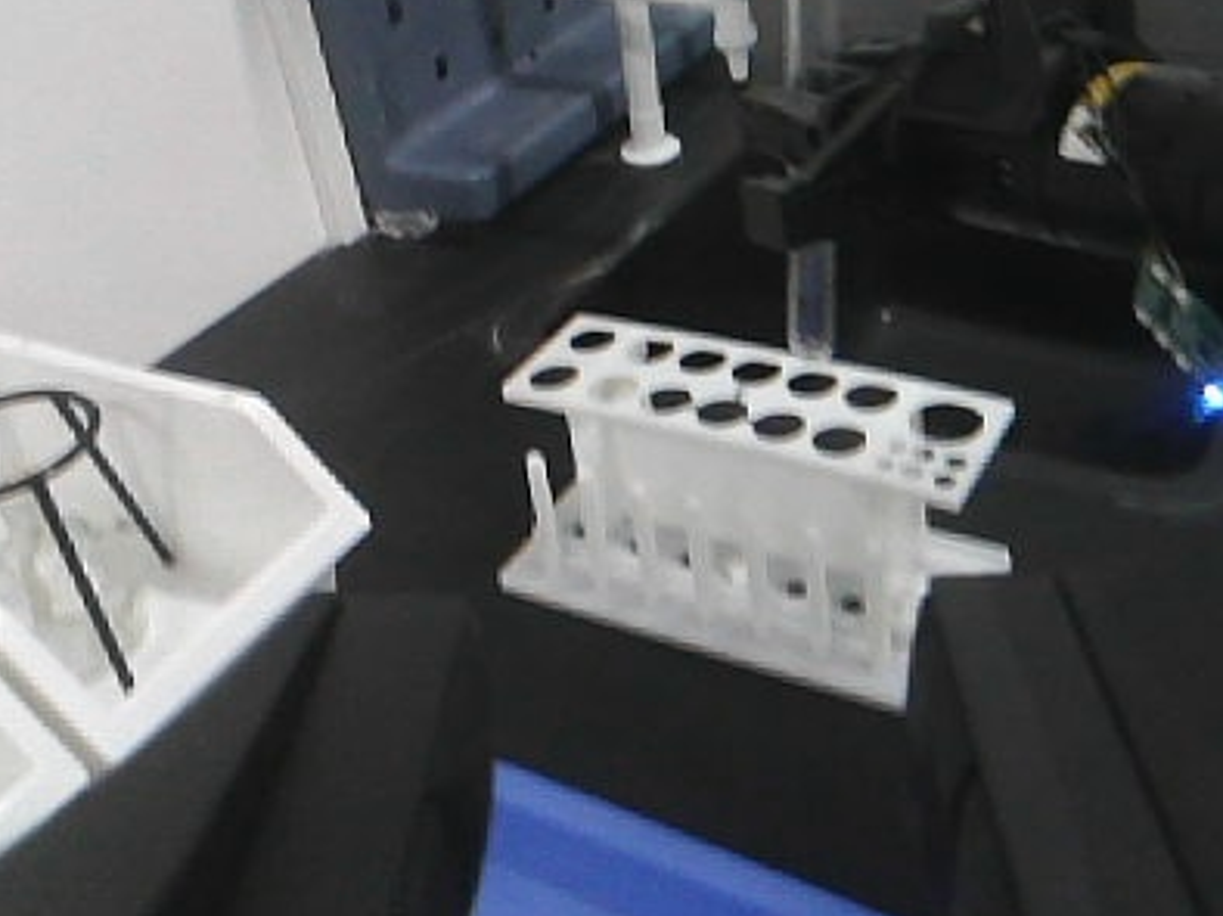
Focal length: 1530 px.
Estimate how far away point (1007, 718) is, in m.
0.101
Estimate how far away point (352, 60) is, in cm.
99.5
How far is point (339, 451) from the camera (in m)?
0.828
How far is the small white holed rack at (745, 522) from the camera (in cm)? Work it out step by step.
True size ≈ 13.4 cm
Edge pixels: (716, 653), (783, 353)
Size in the image = sqrt((783 - 716)^2 + (653 - 353)^2) = 307 px
Distance from the camera = focal length * true size / size in the image = 1530 * 13.4 / 307 = 66.8 cm
